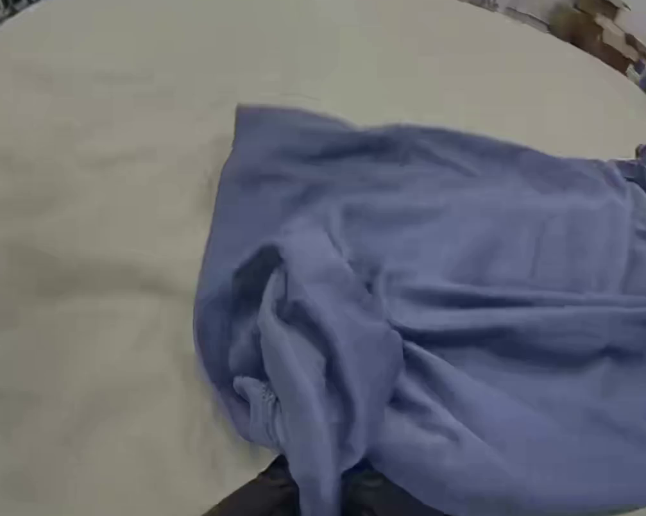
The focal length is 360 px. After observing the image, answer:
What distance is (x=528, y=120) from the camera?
0.375 metres

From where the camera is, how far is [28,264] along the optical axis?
18.0 centimetres

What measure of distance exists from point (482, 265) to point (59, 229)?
26.7cm

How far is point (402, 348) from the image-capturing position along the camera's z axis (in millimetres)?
171

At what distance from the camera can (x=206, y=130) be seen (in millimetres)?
273

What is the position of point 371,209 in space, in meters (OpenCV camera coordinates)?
(0.029, -0.029, 0.213)

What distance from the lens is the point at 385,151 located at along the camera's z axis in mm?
248

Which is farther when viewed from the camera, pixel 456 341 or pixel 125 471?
pixel 456 341

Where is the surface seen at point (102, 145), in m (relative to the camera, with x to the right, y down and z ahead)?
(-0.176, -0.096, 0.254)

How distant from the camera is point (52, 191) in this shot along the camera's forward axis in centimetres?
21.9

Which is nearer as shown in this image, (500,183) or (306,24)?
(500,183)

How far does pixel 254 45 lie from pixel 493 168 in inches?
12.53

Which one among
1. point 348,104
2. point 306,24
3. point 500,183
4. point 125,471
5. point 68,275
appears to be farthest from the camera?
point 306,24

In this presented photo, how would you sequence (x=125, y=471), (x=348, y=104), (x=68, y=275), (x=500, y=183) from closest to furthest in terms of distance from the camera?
1. (x=125, y=471)
2. (x=68, y=275)
3. (x=500, y=183)
4. (x=348, y=104)

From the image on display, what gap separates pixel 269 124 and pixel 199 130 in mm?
69

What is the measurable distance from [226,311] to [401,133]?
0.566 feet

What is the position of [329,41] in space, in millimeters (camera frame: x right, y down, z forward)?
(9, -284, 428)

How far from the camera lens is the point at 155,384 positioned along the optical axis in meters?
0.152

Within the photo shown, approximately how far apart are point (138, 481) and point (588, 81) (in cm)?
94.4

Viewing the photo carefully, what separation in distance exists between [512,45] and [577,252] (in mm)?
628

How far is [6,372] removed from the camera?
139 mm

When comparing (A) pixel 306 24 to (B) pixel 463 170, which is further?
(A) pixel 306 24

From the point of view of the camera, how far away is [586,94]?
20.83 inches
